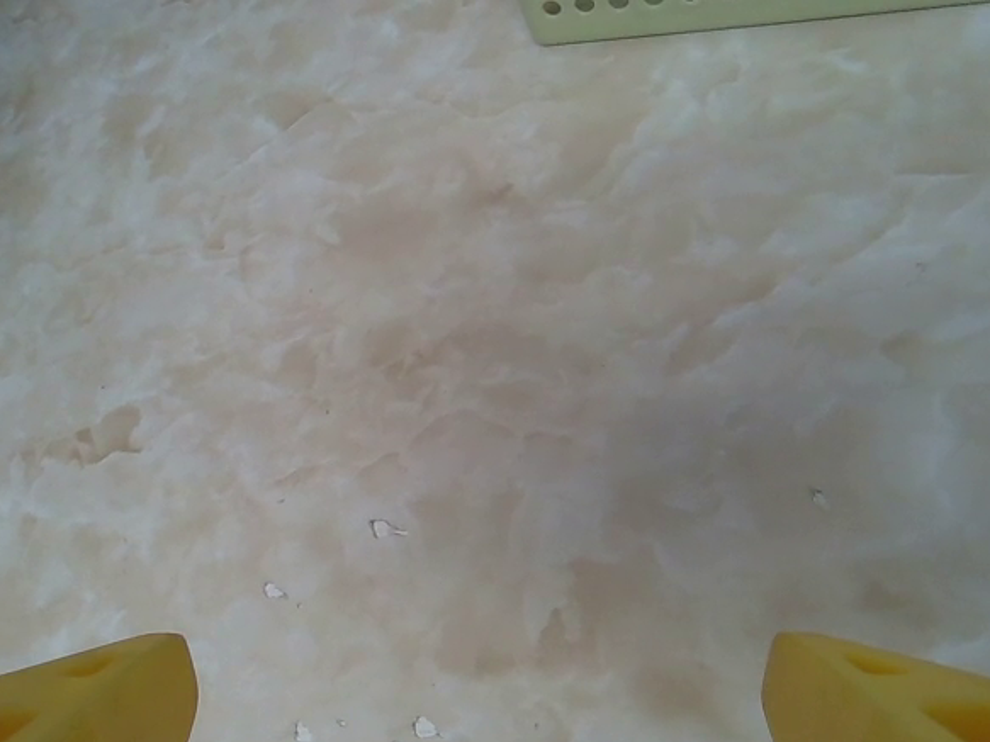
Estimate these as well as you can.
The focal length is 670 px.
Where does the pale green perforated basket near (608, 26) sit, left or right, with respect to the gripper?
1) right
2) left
1
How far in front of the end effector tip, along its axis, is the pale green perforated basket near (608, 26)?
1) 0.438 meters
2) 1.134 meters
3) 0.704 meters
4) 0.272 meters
4
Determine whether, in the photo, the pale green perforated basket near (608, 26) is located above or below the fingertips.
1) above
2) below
1
